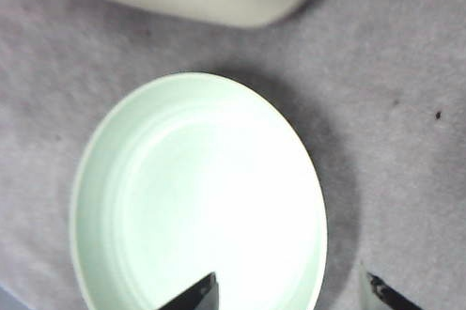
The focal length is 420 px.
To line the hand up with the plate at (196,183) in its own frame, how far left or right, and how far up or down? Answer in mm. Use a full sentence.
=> To line the gripper up with the plate at (196,183) in its own frame, it should move 65 millimetres left and 22 millimetres down.
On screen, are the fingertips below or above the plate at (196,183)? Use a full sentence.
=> The fingertips appear below the plate at (196,183) in the picture.
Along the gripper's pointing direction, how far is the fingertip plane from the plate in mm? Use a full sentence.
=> Only counting the approach direction, the plate is forward of the fingertip plane by 164 millimetres.
